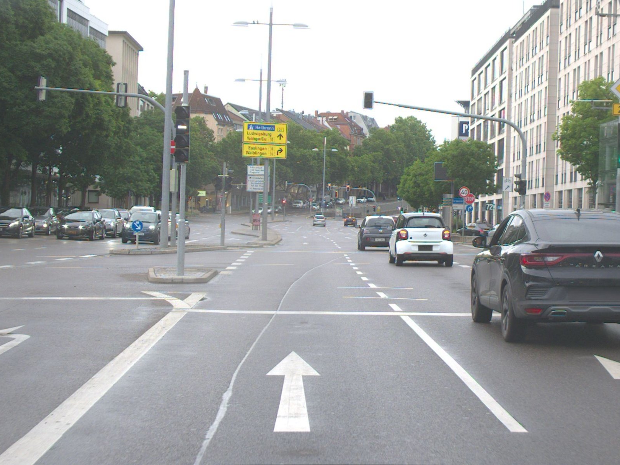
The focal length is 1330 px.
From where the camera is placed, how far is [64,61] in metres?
72.8

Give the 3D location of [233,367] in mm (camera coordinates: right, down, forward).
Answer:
(-753, 1323, 13081)

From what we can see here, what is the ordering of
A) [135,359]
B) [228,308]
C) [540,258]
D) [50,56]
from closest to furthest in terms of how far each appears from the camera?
[135,359], [540,258], [228,308], [50,56]

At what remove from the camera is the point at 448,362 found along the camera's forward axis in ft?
44.8

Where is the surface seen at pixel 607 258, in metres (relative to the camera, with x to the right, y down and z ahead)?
(3.17, 0.28, 14.13)

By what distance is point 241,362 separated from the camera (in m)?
13.3

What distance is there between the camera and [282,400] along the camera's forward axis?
35.6ft

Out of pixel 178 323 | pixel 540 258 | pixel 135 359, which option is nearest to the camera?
pixel 135 359

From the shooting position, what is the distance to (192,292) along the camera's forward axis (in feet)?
78.3

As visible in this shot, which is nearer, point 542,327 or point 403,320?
point 542,327

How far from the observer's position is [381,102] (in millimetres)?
54323

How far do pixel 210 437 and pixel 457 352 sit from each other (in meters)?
5.66

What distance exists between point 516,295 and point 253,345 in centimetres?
308

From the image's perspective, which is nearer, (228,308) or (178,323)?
(178,323)

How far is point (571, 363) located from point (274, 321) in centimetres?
548

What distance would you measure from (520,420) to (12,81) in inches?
2535

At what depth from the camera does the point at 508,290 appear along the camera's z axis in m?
15.9

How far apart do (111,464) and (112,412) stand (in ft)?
6.71

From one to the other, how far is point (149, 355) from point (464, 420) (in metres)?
4.87

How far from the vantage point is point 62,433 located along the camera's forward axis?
9132mm

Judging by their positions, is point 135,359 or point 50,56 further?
point 50,56

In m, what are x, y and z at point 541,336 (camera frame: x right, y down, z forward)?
(2.50, 1.11, 14.33)

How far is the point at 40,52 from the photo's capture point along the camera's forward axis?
72673mm
